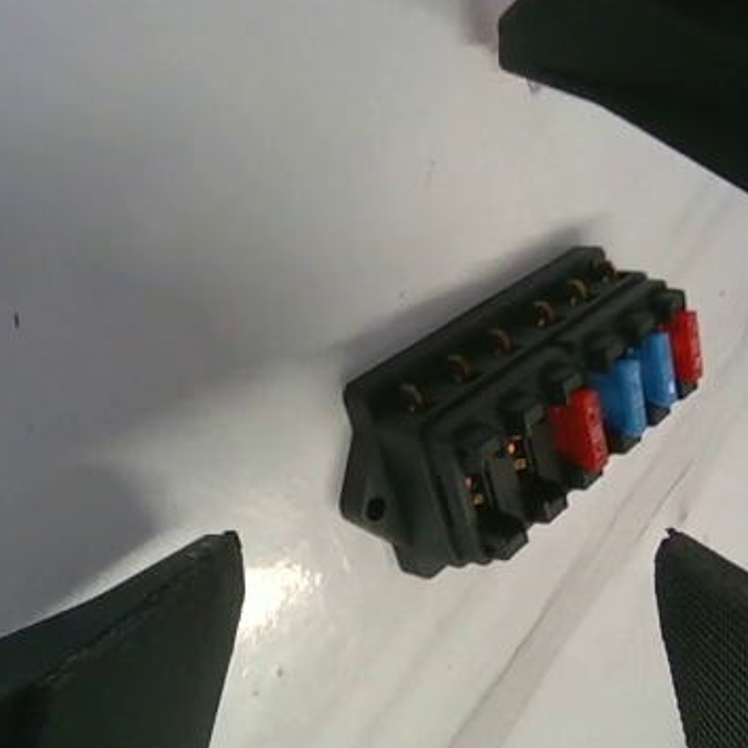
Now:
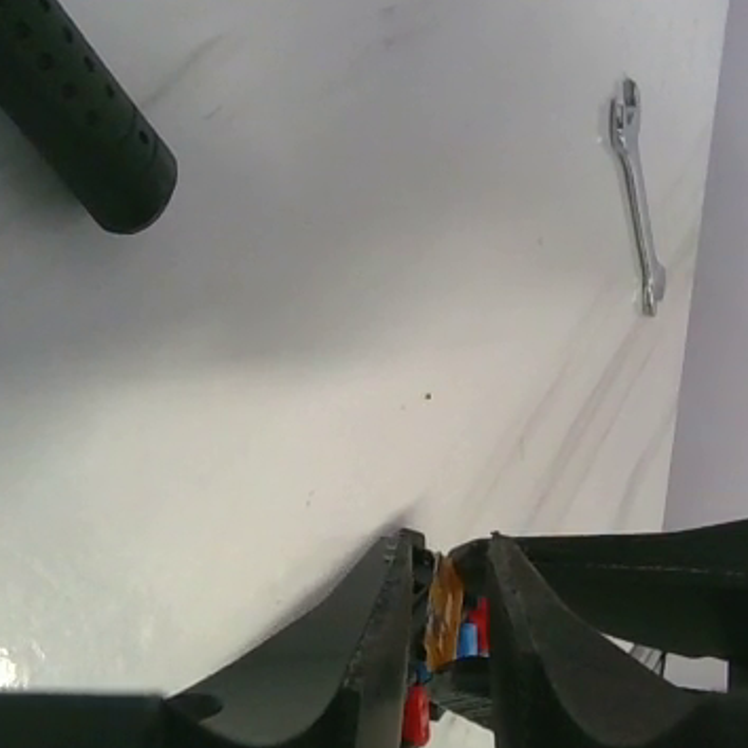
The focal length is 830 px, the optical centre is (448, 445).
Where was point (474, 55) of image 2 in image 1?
out of view
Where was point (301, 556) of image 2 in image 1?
[426, 241]
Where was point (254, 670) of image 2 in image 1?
on the gripper
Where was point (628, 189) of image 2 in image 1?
out of view
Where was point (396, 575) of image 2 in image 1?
on the gripper
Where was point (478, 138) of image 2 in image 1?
out of view
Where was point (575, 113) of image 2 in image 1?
out of view
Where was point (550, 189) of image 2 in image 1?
out of view
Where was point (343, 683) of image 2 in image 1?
on the gripper
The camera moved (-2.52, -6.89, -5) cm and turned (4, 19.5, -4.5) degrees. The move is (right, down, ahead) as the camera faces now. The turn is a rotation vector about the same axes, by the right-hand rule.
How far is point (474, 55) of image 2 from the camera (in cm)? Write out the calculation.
Match in image 1: out of view, so can't triangulate
Estimated depth ~ 27.6 cm
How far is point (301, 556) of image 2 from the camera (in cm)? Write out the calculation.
Match in image 1: (426, 241)
Lens distortion: small
With the camera's turn undone = (426, 241) rotated by (-4, -19.5, 4.5) degrees = (147, 278)
Parallax in y = 278 - 556 = -278 px
Pixels from centre = 278 - 445 = -167 px
Depth = (focal length * move down - pixels from centre * move ahead) / parallax = (830 * (-6.89) - (-167) * (-5)) / (-278) = (-5718.7 - 835) / (-278) = -6553.7 / (-278) = 23.6 cm
